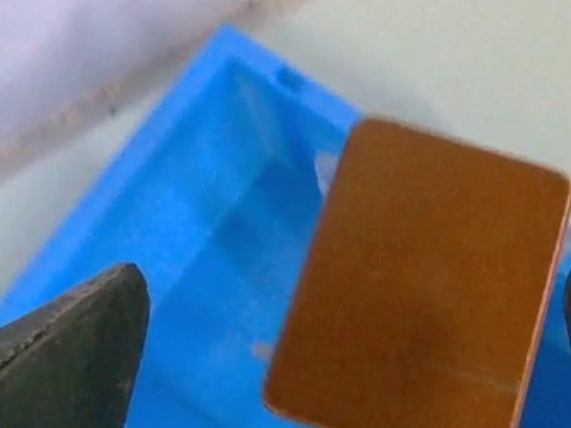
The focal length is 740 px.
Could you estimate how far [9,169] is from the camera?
0.424 meters

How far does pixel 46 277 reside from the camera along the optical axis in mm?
278

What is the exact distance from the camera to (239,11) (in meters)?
0.437

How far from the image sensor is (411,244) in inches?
7.14

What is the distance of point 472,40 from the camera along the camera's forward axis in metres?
0.402

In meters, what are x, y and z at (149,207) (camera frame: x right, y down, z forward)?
(-0.055, -0.003, 0.308)

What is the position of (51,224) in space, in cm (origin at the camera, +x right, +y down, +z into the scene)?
(-12.2, 0.5, 40.2)

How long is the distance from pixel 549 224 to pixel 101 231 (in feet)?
0.571

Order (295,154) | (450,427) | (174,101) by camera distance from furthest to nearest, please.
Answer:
(295,154)
(174,101)
(450,427)

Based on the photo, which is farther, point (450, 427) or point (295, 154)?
point (295, 154)

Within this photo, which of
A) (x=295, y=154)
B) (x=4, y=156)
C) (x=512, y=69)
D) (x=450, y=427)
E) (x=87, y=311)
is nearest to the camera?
(x=87, y=311)

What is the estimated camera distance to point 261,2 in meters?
0.437

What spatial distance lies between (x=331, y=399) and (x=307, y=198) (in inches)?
8.60

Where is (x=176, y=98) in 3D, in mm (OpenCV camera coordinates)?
(-42, -45, 290)

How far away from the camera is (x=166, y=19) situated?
407mm

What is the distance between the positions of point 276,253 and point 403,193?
0.200 meters

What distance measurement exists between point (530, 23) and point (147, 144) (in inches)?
9.33

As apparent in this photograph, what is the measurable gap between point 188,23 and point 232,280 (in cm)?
15.0

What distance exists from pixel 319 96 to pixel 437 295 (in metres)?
0.129

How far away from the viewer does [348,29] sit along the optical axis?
0.414 metres

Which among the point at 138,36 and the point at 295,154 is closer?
the point at 295,154

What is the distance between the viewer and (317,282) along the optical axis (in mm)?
182

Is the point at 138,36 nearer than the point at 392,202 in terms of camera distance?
No
